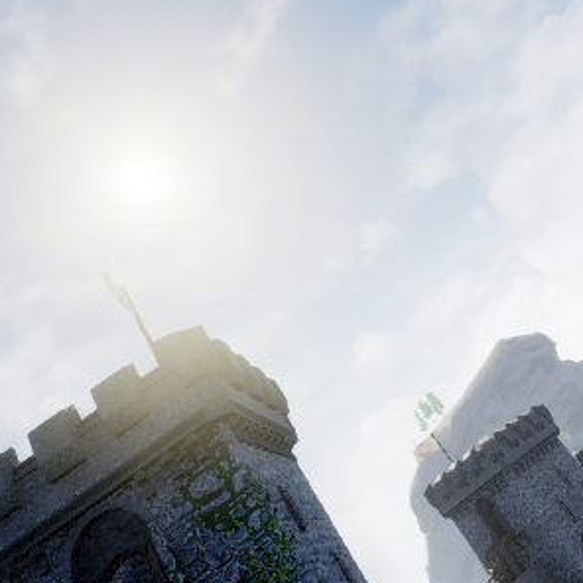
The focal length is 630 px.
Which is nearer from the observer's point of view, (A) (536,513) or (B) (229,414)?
(B) (229,414)

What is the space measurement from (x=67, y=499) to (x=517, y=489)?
50.6 metres

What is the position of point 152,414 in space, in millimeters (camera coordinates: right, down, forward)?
(-4629, 3894, 21810)

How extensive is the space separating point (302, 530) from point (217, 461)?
397cm

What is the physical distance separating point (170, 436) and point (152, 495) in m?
1.84

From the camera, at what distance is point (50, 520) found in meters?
21.6

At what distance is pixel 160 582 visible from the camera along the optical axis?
20.9 metres

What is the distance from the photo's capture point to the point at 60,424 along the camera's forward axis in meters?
21.9

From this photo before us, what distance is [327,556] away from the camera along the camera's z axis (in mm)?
24197

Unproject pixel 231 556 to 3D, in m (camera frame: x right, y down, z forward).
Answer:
(-1.82, 7.73, 20.39)

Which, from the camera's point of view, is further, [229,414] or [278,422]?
[278,422]

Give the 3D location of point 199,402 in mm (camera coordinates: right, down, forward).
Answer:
(-3027, 3471, 21548)

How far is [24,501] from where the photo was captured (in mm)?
21932

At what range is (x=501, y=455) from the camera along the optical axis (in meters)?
62.4

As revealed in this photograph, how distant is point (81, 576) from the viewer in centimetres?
2170

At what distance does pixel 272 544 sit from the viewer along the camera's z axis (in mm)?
20211

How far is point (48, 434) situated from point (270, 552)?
8.23 m

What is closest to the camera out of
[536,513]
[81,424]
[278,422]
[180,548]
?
[180,548]

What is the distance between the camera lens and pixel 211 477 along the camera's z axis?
21.2 meters

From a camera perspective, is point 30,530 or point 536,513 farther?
point 536,513

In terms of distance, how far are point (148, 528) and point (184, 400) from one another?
13.5ft

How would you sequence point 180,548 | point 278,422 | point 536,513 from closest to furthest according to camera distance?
point 180,548 → point 278,422 → point 536,513

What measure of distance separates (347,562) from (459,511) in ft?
146
